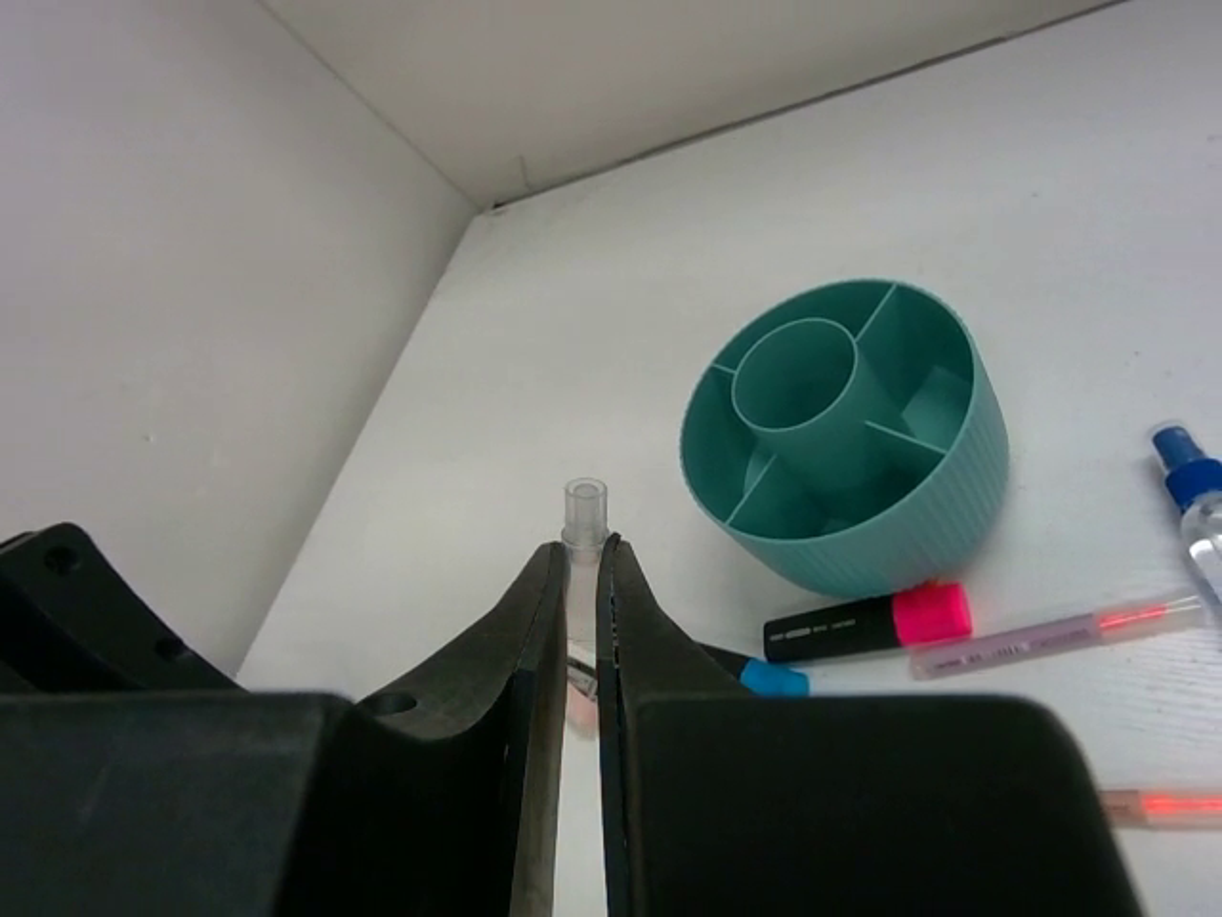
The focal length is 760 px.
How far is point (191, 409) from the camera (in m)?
0.73
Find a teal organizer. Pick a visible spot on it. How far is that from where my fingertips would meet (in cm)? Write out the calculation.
Where the fingertips would meet: at (588, 561), depth ≈ 14.9 cm
Teal organizer: at (842, 444), depth ≈ 33.6 cm
Ahead = object depth - fingertip depth = 33.6 - 14.9 = 18.7 cm
Right of the fingertips ≈ 10.7 cm
Down from the fingertips ≈ -2.8 cm
Distance = √(ahead² + right² + down²) = √(18.7² + 10.7² + (-2.8)²) = 21.7 cm
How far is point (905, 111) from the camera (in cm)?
56.9
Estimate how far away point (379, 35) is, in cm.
78.0
